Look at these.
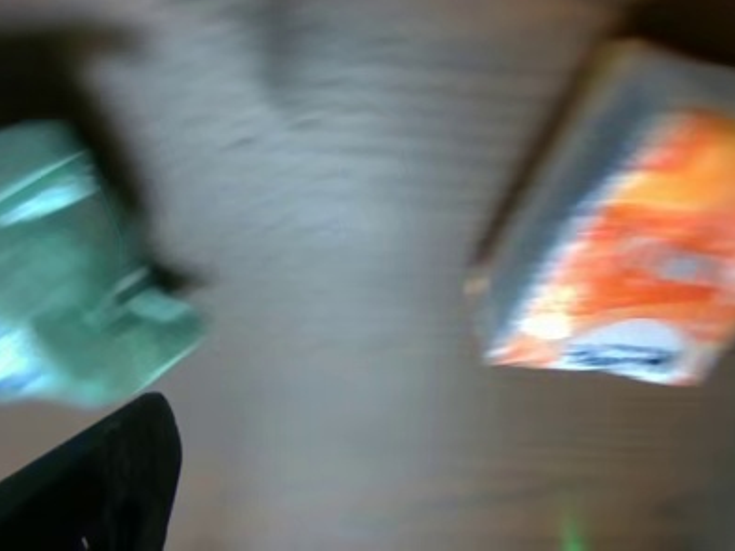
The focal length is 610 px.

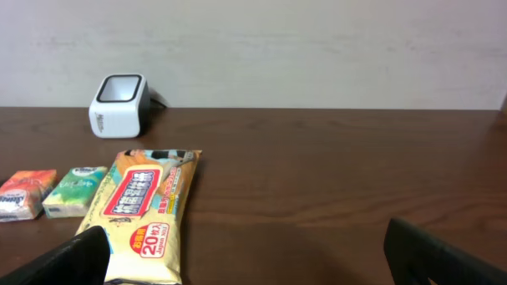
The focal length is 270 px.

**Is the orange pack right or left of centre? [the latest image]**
left

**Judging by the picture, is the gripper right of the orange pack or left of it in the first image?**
left

